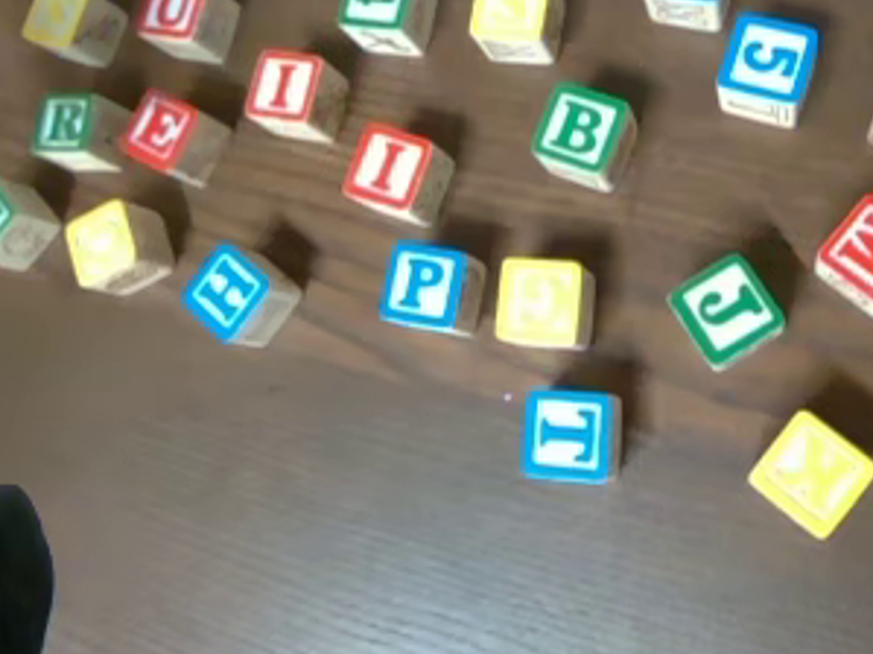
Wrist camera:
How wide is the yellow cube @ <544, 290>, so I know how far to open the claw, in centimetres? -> 3.3 cm
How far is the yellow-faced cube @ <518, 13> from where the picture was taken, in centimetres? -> 37.6 cm
